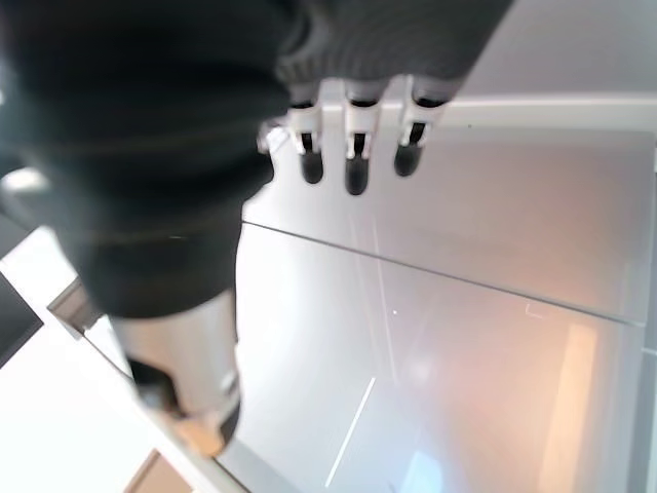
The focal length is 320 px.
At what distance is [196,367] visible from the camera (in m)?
0.081

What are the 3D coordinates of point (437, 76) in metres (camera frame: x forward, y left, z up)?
(0.088, -0.034, 0.050)

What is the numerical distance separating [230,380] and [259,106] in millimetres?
70

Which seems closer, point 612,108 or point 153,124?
point 153,124

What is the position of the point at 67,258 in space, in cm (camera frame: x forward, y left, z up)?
(6.4, 4.8, 0.1)

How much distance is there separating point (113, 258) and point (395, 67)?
7.8 cm

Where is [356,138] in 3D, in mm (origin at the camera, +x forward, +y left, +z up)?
(167, -22, 64)

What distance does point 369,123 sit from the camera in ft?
0.515

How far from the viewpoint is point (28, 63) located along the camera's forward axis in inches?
1.73

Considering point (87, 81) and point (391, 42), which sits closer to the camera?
point (87, 81)

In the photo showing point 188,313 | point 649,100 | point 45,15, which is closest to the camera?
point 45,15

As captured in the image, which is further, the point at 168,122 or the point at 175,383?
the point at 175,383

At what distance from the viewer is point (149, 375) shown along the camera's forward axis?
7.9 cm

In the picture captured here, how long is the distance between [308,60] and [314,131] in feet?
0.304

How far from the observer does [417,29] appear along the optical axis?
7.1 centimetres

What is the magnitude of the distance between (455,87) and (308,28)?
83mm

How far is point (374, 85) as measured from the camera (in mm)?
132

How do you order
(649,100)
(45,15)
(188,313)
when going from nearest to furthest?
(45,15), (188,313), (649,100)

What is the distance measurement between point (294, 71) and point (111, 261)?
56 mm

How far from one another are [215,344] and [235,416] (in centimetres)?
3.3

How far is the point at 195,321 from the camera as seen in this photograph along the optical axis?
2.92 inches

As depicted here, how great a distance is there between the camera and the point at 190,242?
6.4 centimetres

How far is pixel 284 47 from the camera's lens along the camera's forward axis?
6.2cm
